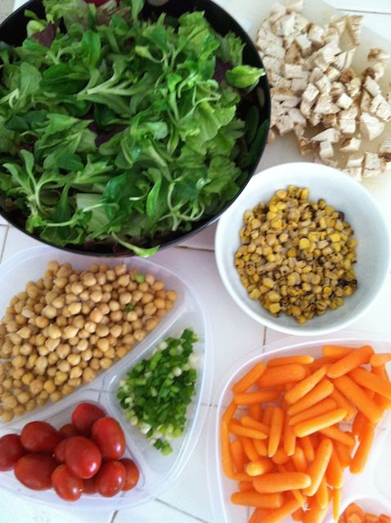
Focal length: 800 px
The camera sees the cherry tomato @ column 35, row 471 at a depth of 0.660 meters.
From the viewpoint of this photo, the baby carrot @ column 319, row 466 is 0.653 meters away.
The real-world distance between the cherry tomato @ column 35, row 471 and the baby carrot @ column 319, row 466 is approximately 0.234 meters.
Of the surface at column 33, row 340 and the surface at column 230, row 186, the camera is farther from the surface at column 33, row 340.
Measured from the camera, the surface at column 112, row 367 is 0.715 meters away.
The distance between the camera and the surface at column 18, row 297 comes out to 0.729 meters.
